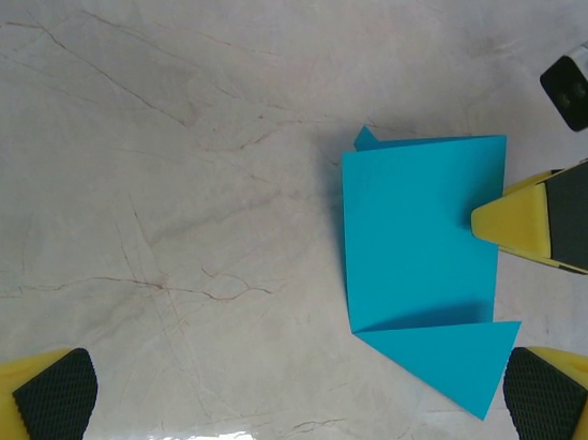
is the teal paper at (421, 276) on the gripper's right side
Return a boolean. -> True
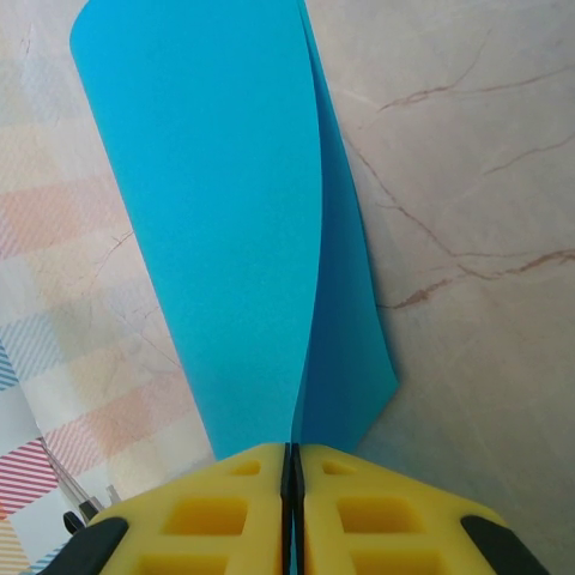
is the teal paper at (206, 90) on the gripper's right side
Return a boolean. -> False
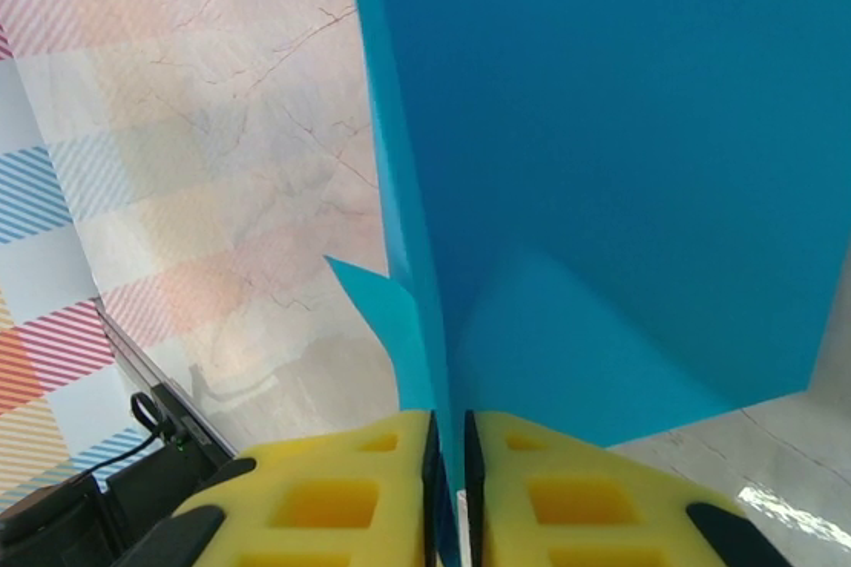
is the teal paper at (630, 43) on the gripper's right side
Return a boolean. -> True
